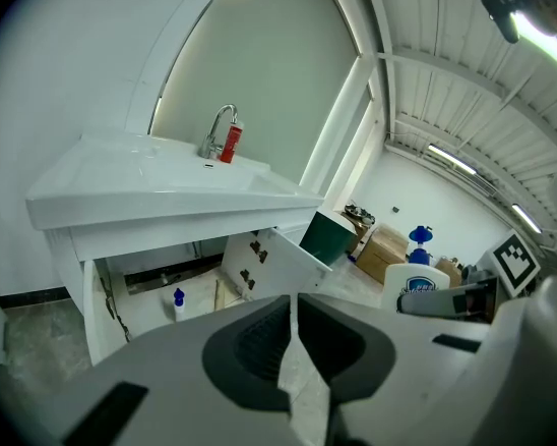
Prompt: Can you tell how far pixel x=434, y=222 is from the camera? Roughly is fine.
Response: Depth: 287 cm.

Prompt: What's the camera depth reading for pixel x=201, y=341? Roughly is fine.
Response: Close to 5 cm.

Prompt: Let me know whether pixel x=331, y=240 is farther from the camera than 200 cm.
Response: Nope

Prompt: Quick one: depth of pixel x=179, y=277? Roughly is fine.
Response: Estimated at 91 cm.

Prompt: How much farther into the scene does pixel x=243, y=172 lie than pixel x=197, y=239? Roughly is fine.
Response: 42 cm behind.

